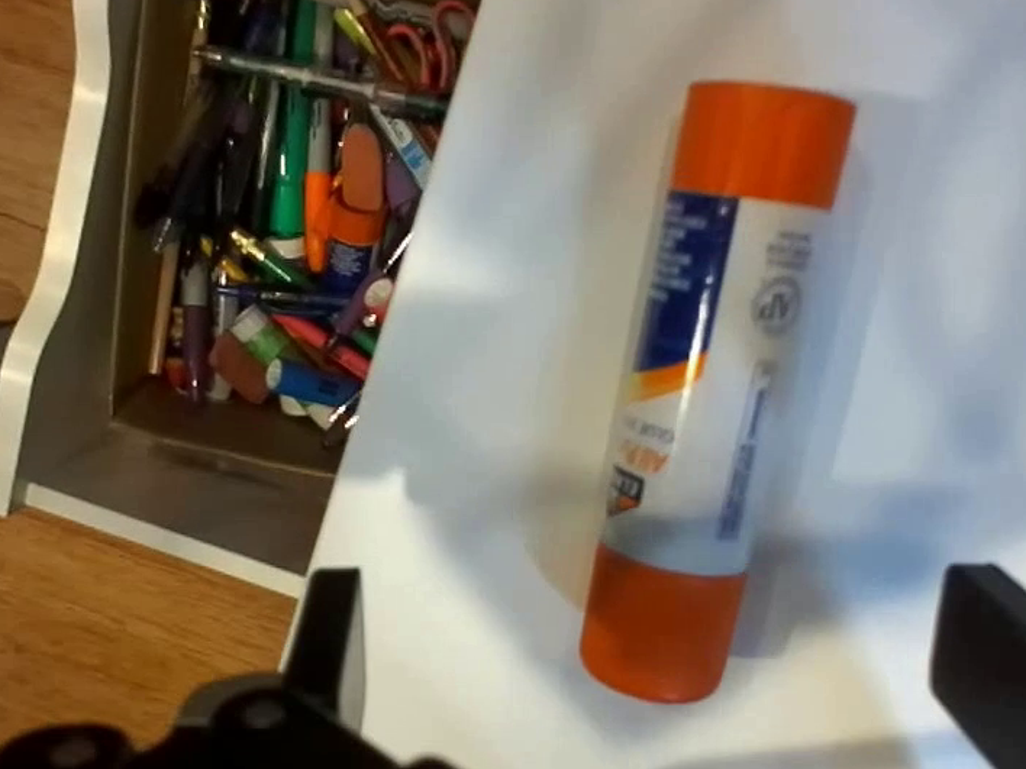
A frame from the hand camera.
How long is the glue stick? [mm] 108 mm
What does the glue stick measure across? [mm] 27 mm
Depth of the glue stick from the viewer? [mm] 183 mm
